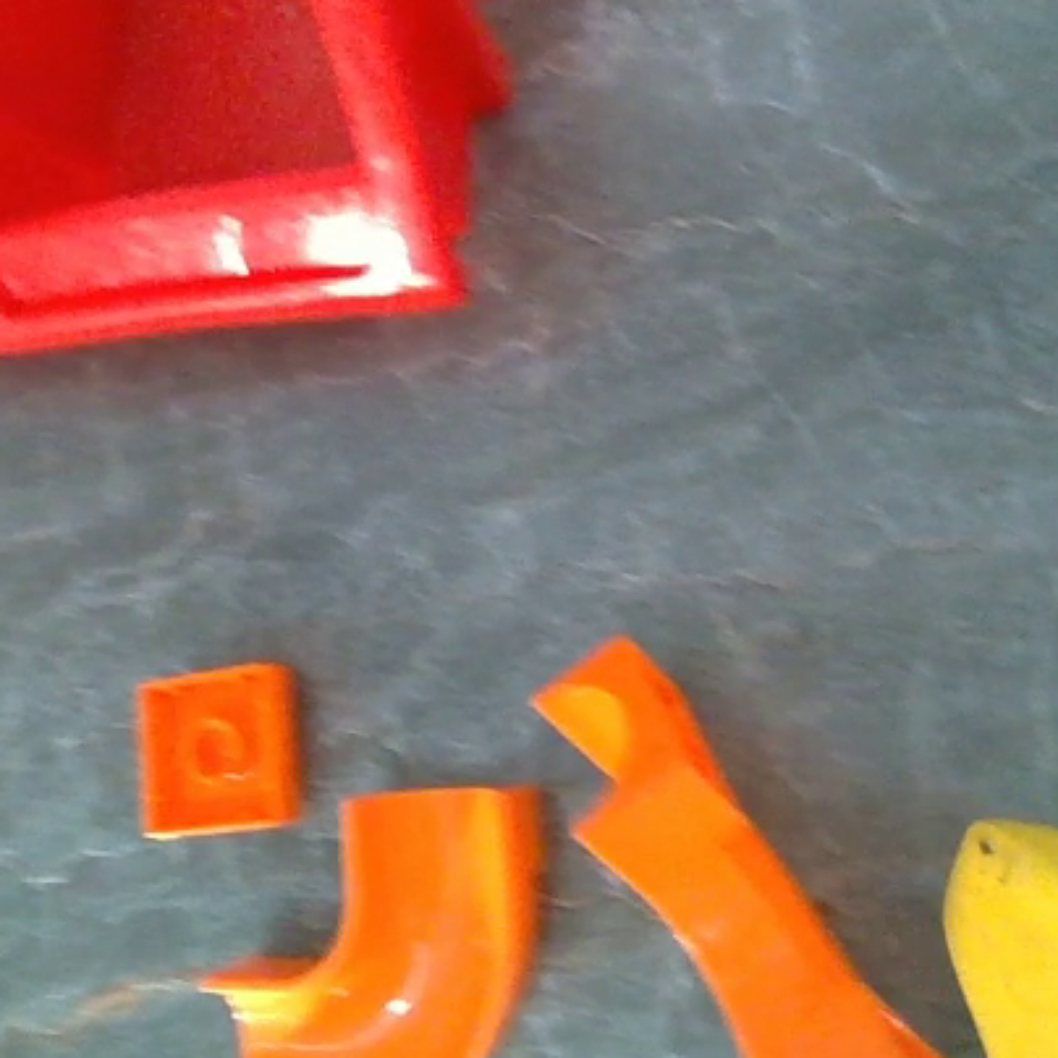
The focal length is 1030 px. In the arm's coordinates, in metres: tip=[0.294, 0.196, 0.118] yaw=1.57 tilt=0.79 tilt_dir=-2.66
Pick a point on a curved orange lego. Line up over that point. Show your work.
Curved orange lego: pixel (378, 1030)
Where the gripper would land: (620, 816)
Offset right in the picture: about -0.054 m
Offset up in the picture: about -0.042 m
Picture right, in the arm's axes = (cos(yaw), sin(yaw)) = (cos(1.57), sin(1.57)) = (0.001, 1.000)
Picture up, in the arm's axes = (-sin(yaw), cos(yaw)) = (-1.000, 0.001)
Move = offset right * picture right + offset up * picture up = -0.054 * (0.001, 1.000) + (-0.042) * (-1.000, 0.001) = (0.042, -0.054) m
New position = tip + move = (0.294, 0.196) + (0.042, -0.054) = (0.336, 0.142) m
Length of the move = sqrt(0.042^2 + (-0.054)^2) = 0.068 m
Already lined up (within 0.02 m)? 0.068 >= 0.02, so no
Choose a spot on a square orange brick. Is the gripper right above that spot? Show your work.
Square orange brick: pixel (216, 731)
Where the gripper would land: (620, 816)
Offset right in the picture: about -0.092 m
Offset up in the picture: about 0.011 m
Picture right, in the arm's axes = (cos(yaw), sin(yaw)) = (cos(1.57), sin(1.57)) = (0.001, 1.000)
Picture up, in the arm's axes = (-sin(yaw), cos(yaw)) = (-1.000, 0.001)
Move = offset right * picture right + offset up * picture up = -0.092 * (0.001, 1.000) + 0.011 * (-1.000, 0.001) = (-0.011, -0.092) m
New position = tip + move = (0.294, 0.196) + (-0.011, -0.092) = (0.283, 0.104) m
Length of the move = sqrt((-0.011)^2 + (-0.092)^2) = 0.093 m
Lined up (within 0.02 m)? 0.093 >= 0.02, so no
